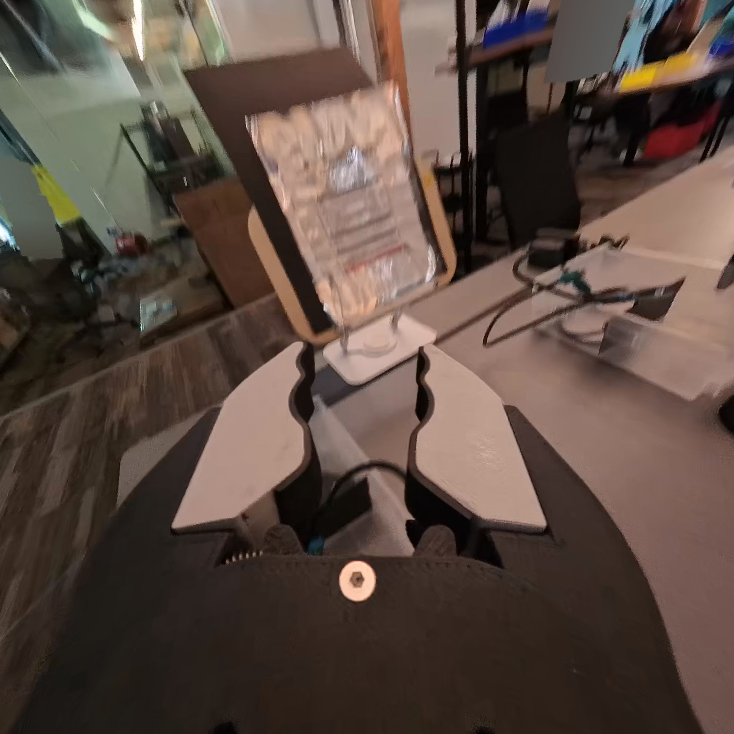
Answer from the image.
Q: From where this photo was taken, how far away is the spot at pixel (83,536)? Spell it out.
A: One hundred thirty-three centimetres.
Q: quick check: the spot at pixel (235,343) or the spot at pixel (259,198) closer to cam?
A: The spot at pixel (259,198).
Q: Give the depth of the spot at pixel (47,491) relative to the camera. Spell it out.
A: One hundred fifty-nine centimetres.
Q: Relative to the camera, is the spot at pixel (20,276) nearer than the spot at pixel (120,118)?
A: Yes.
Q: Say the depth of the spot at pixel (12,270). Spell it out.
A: Two hundred forty-five centimetres.
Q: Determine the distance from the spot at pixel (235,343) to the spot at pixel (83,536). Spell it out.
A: One hundred thirty-eight centimetres.
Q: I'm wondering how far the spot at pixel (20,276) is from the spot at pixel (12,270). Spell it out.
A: Seven centimetres.
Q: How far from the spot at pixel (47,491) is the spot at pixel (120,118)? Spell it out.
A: Six hundred ten centimetres.
